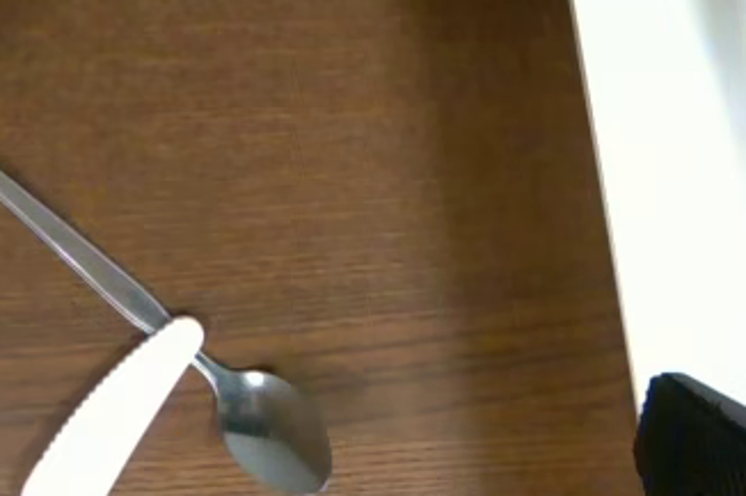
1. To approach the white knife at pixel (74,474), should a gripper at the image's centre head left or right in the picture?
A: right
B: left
B
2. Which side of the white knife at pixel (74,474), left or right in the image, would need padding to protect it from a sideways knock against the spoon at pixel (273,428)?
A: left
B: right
B
